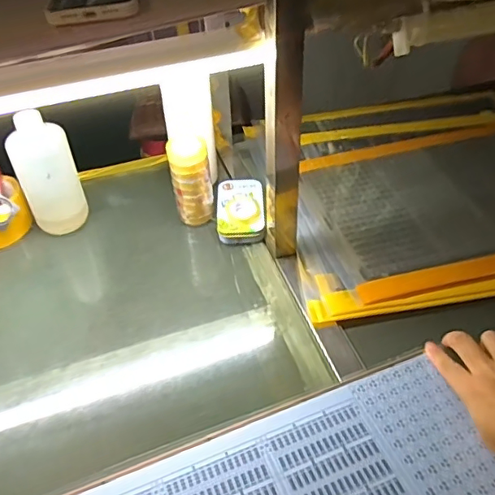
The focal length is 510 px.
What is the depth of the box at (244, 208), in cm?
70.3
